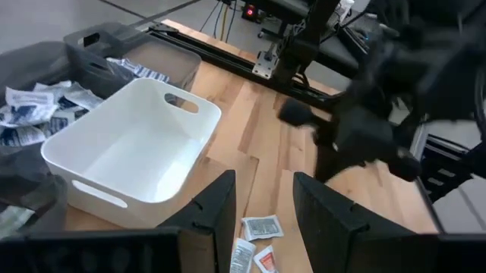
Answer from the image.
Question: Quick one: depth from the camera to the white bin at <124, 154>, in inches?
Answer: About 13.9 in from the camera.

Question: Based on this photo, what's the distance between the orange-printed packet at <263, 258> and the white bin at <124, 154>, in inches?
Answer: Close to 9.5 in.

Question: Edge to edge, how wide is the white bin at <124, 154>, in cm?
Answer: About 15.4 cm.

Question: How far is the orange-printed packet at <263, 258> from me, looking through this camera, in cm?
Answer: Looks like 30.8 cm.

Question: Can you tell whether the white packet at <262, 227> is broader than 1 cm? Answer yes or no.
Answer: Yes

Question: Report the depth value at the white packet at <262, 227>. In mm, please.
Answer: Around 339 mm.

